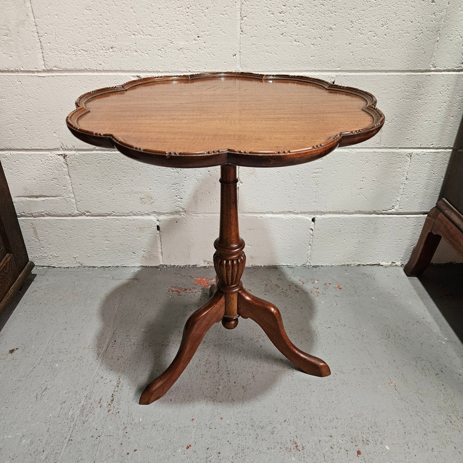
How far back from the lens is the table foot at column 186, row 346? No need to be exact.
Estimated at 1.31 m.
